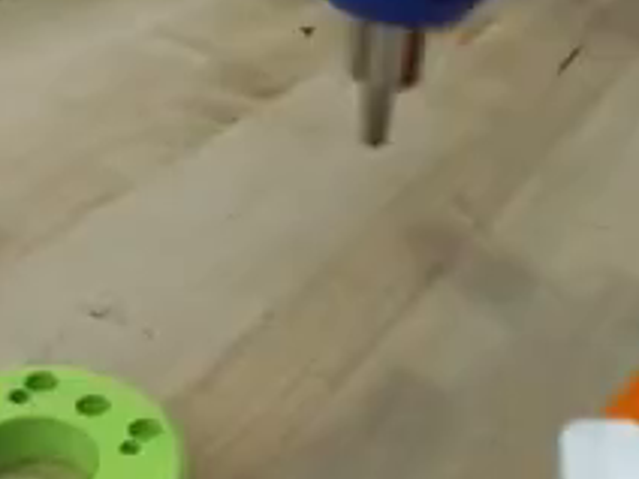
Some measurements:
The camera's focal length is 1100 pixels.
What is the Euclidean distance between pixel (x=13, y=206) and pixel (x=462, y=91)? (in cm) Just the number. Answer: 24.6
In this picture, how far from the camera is pixel (x=122, y=347)? (in cm) Just the number. Answer: 40.6
How far away does pixel (x=372, y=366) sit from the point where this was shot? (in cm) Just the number. Answer: 41.0
